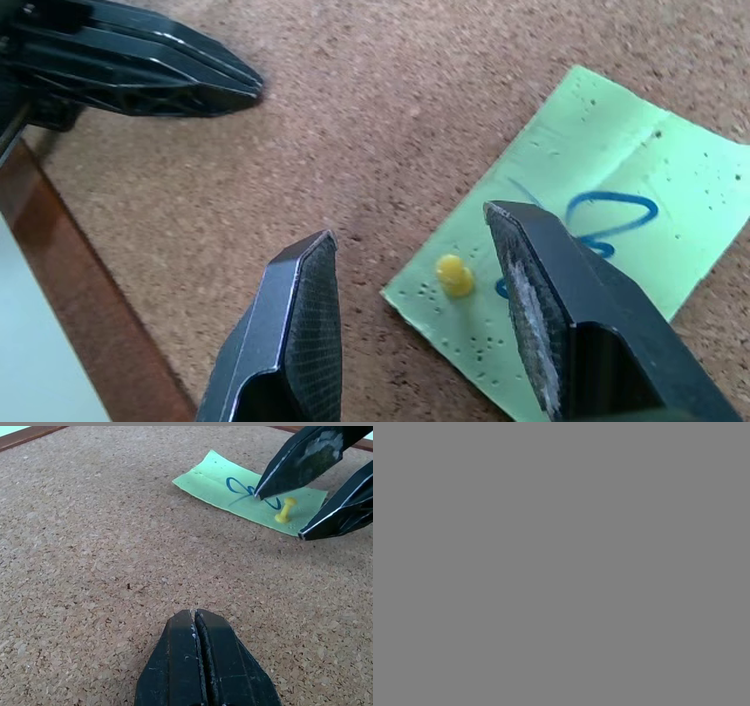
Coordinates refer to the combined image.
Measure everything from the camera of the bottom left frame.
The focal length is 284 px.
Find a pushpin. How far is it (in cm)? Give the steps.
Location: (285, 509)
Edges: (279, 522), (294, 499)
Apparent size = √((294 - 279)² + (522 - 499)²) = 27 px
Actual size ≈ 1.5 cm
Depth = focal length · actual size / apparent size = 284 · 1.5 / 27 = 15.8 cm
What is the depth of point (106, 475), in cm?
18.1
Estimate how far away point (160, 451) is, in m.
0.208
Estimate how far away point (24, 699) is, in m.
0.090
